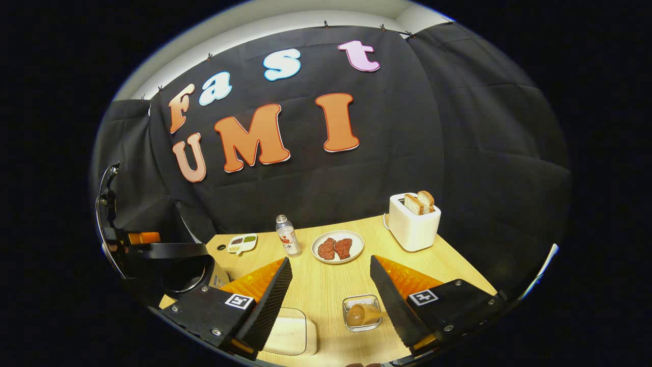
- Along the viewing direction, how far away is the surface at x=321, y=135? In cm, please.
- 72.2 cm
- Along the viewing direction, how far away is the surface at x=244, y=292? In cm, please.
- 7.5 cm
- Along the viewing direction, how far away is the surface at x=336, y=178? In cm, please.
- 79.5 cm
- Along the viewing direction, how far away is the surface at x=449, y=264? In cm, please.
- 35.9 cm
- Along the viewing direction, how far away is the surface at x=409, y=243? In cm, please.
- 47.1 cm
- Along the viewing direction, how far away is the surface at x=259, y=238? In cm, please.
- 76.8 cm
